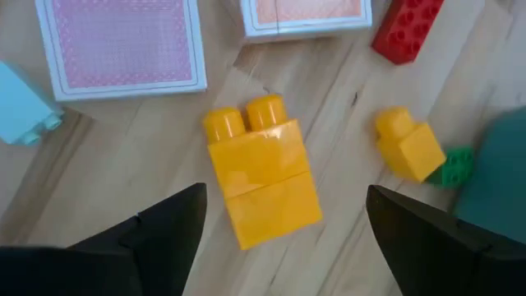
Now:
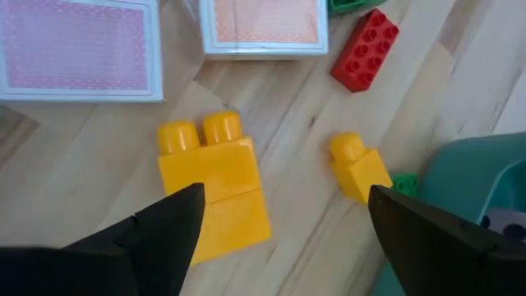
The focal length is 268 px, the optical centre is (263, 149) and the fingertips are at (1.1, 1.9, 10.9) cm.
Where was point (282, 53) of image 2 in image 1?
[324, 29]
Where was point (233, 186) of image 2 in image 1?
[280, 169]
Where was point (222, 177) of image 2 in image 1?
[269, 161]
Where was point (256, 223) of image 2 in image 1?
[305, 206]
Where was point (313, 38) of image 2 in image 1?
[356, 10]
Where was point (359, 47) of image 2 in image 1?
[404, 14]
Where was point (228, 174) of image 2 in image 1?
[276, 158]
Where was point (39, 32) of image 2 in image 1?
[91, 32]
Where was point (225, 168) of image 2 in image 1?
[272, 153]
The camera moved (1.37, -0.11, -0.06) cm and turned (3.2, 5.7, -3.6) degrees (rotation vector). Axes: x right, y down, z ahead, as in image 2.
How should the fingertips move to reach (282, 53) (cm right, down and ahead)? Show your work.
Same point in image 1: (324, 29)
Lens distortion: small
Without the rotation = (324, 29) rotated by (-3.2, -5.7, 3.6) degrees = (302, 52)
Disparity in x = 302 - 282 = 20 px
Pixels from centre = 302 - 263 = 39 px
Depth = (focal length * move right - pixels from centre * move ahead) / disparity = (268 * 1.37 - 39 * (-0.06)) / 20 = (367.16 - (-2.34)) / 20 = 369.5 / 20 = 18.5 cm
Right of the camera = (x - centre x) * depth / focal length = (282 - 263) * 18.5 / 268 = 1.3 cm
Down from the camera = (y - centre y) * depth / focal length = (53 - 149) * 18.5 / 268 = -6.6 cm
Offset = (right, down, depth) - fingertips = (1.3, -6.6, 18.5) - (1.1, 1.9, 10.9) = (0.2, -8.5, 7.6) cm
Would the fingertips close on that exact spot? no
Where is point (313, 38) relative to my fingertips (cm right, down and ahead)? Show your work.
Same point in image 1: (356, 10)
Lens distortion: small
Without the rotation = (356, 10) rotated by (-3.2, -5.7, 3.6) degrees = (333, 37)
Disparity in x = 333 - 313 = 20 px
Pixels from centre = 333 - 263 = 70 px
Depth = (focal length * move right - pixels from centre * move ahead) / disparity = (268 * 1.37 - 70 * (-0.06)) / 20 = (367.16 - (-4.2)) / 20 = 371.36 / 20 = 18.6 cm
Right of the camera = (x - centre x) * depth / focal length = (313 - 263) * 18.6 / 268 = 3.5 cm
Down from the camera = (y - centre y) * depth / focal length = (38 - 149) * 18.6 / 268 = -7.7 cm
Offset = (right, down, depth) - fingertips = (3.5, -7.7, 18.6) - (1.1, 1.9, 10.9) = (2.4, -9.6, 7.7) cm
Would the fingertips close on that exact spot? no
